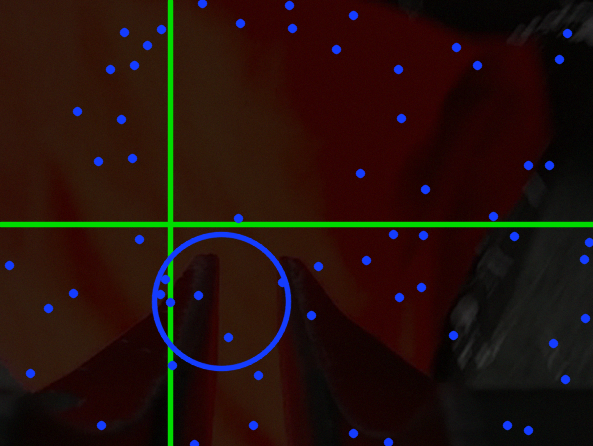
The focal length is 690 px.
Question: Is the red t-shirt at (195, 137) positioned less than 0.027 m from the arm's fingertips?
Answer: no

